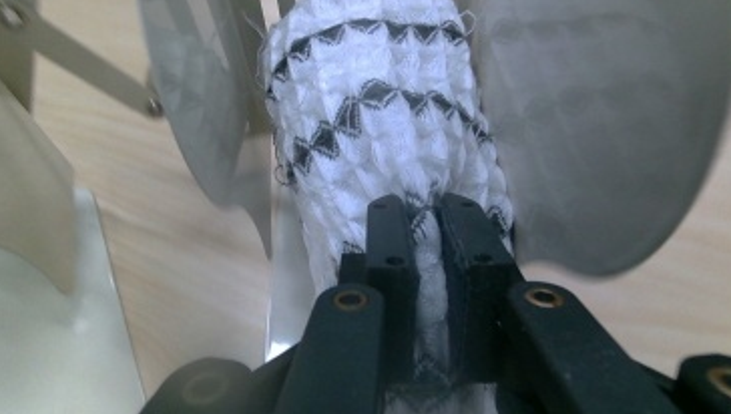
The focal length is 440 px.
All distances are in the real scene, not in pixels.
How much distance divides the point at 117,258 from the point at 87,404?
2.64 inches

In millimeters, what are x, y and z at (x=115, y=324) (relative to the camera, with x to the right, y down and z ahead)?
(-109, 51, 194)

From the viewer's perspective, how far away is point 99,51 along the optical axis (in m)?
0.313

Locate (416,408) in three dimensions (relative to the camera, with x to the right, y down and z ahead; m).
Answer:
(0.011, 0.041, 0.089)

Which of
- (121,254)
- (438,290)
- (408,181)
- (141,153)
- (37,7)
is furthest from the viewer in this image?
(141,153)

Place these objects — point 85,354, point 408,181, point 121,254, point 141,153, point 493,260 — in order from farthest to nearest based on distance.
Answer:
point 141,153 → point 121,254 → point 85,354 → point 408,181 → point 493,260

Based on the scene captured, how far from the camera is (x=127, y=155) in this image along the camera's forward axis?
9.99 inches

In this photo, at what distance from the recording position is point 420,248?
4.27 inches

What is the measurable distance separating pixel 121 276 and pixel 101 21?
23.2 cm

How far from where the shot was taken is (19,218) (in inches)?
6.07

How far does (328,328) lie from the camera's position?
0.063 metres

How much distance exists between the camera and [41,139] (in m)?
0.191

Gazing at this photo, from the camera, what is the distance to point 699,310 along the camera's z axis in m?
0.193

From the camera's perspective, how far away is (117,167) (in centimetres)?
24.9

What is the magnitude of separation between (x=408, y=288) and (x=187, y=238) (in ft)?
0.565

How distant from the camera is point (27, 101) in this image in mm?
188

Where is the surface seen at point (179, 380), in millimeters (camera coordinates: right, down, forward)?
(-24, 23, 58)

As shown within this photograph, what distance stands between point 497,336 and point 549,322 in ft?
0.055

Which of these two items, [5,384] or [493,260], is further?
[5,384]

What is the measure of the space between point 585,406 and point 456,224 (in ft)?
0.158

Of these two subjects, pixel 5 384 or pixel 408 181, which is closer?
pixel 408 181

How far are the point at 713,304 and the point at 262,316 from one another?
0.207 metres

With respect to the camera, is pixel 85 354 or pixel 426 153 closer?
pixel 426 153
